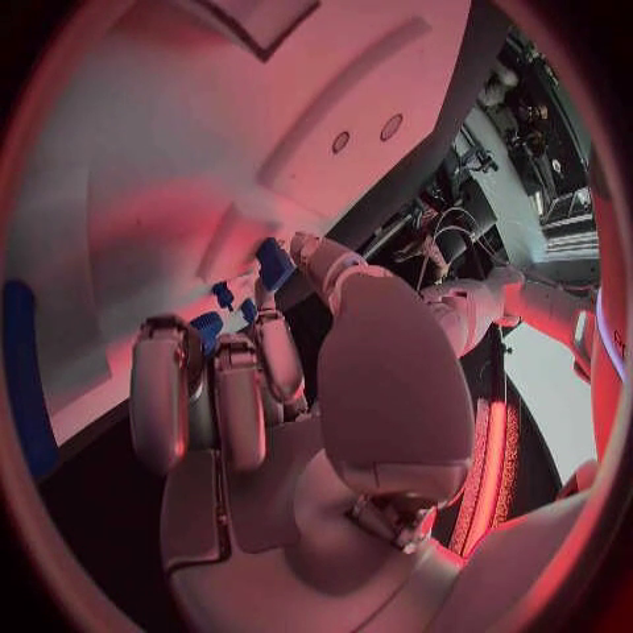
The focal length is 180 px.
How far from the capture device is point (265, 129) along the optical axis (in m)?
0.057

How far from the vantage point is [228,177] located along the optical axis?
64mm

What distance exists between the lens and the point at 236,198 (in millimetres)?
77

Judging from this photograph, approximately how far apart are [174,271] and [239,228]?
4.2 cm

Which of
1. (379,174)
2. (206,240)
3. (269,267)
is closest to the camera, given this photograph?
(206,240)

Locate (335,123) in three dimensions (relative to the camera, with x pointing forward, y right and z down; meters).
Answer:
(0.068, 0.012, -0.076)

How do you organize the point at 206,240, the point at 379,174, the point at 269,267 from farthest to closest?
the point at 379,174, the point at 269,267, the point at 206,240

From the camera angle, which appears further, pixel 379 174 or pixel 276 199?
pixel 379 174

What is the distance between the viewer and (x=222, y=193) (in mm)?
68

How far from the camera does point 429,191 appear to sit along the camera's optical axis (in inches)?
17.75

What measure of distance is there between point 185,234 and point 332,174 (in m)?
0.098

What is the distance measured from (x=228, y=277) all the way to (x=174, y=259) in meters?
0.050

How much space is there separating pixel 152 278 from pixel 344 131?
121 mm

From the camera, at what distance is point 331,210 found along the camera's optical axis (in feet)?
0.534

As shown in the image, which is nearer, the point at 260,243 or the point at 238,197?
the point at 238,197

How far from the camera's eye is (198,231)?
0.249 ft

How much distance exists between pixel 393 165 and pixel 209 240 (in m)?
0.203

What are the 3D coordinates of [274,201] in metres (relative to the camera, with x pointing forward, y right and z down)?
(0.099, -0.022, -0.057)

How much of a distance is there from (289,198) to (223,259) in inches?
2.04

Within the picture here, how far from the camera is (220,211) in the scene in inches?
3.02

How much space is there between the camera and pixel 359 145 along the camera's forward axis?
95mm

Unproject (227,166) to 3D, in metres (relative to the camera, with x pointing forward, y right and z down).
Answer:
(0.059, -0.035, -0.050)

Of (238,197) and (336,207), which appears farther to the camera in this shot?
(336,207)
